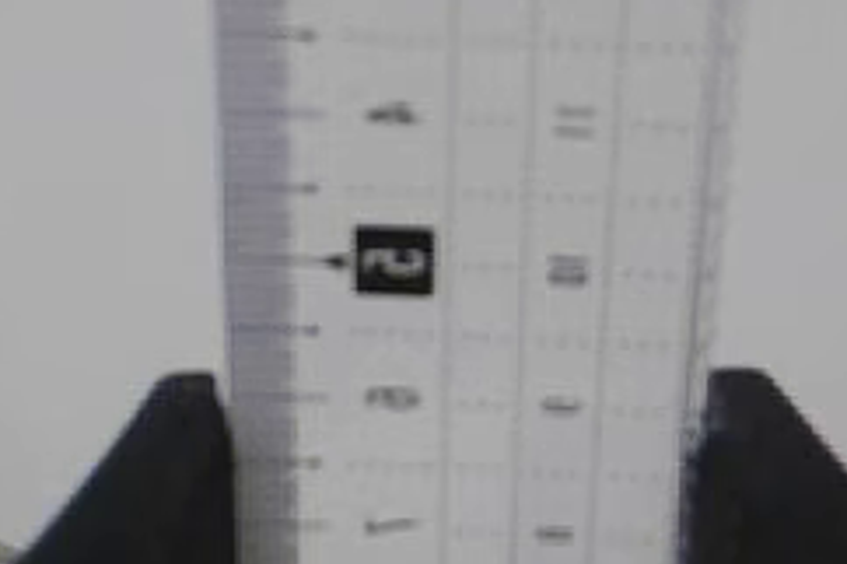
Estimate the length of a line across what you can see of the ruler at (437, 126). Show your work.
Real span ≈ 2.9 cm
Opposite edges: (225, 126), (722, 126)
Span in the image = 722 − 225 = 497 px
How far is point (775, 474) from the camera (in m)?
0.10
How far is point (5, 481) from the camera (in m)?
0.40
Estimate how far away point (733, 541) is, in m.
0.10
